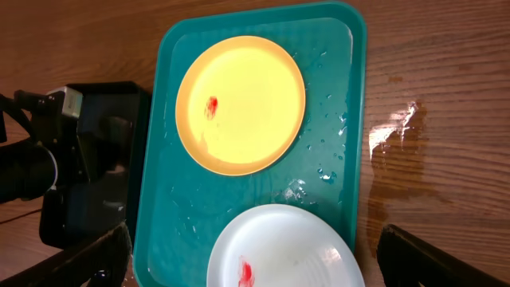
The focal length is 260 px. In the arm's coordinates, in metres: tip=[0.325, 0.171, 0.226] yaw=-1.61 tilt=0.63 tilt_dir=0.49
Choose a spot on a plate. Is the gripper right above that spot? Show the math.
Plate: at (240, 104)
Spot straight below the gripper: (318, 190)
Error right in the image ≈ -0.104 m
Error up in the image ≈ 0.114 m
Image right, in the arm's axes = (cos(yaw), sin(yaw)) = (cos(-1.61), sin(-1.61)) = (-0.039, -0.999)
Image up, in the arm's axes = (-sin(yaw), cos(yaw)) = (0.999, -0.039)
Move = error right · image right + error up · image up = -0.104 · (-0.039, -0.999) + 0.114 · (0.999, -0.039) = (0.118, 0.099) m
New position = tip + move = (0.325, 0.171) + (0.118, 0.099) = (0.443, 0.270) m
Length of the move = √(0.118² + 0.099²) = 0.154 m
Lined up (within 0.02 m)? 0.154 ≥ 0.02, so no
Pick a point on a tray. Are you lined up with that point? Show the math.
Tray: at (194, 198)
Spot straight below the gripper: (318, 190)
Error right in the image ≈ -0.174 m
Error up in the image ≈ -0.019 m
Image right, in the arm's axes = (cos(yaw), sin(yaw)) = (cos(-1.61), sin(-1.61)) = (-0.039, -0.999)
Image up, in the arm's axes = (-sin(yaw), cos(yaw)) = (0.999, -0.039)
Move = error right · image right + error up · image up = -0.174 · (-0.039, -0.999) + (-0.019) · (0.999, -0.039) = (-0.012, 0.175) m
New position = tip + move = (0.325, 0.171) + (-0.012, 0.175) = (0.313, 0.346) m
Length of the move = √((-0.012)² + 0.175²) = 0.175 m
Lined up (within 0.02 m)? 0.175 ≥ 0.02, so no
